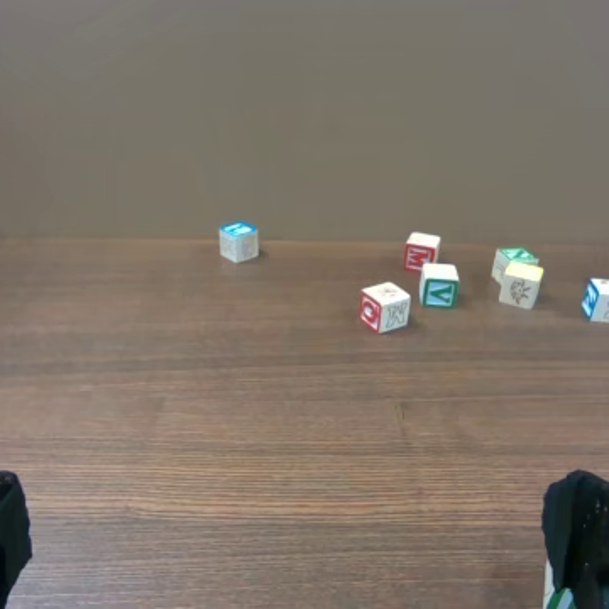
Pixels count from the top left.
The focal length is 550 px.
[request] Advance the TCP 700 mm along its approach direction: would it remain short of the white cube located at (x=384, y=298)? True or false?
[reply] false
[request] Please report the left/right offset of the white cube located at (x=384, y=298) from the gripper.
[reply] 70 mm to the right
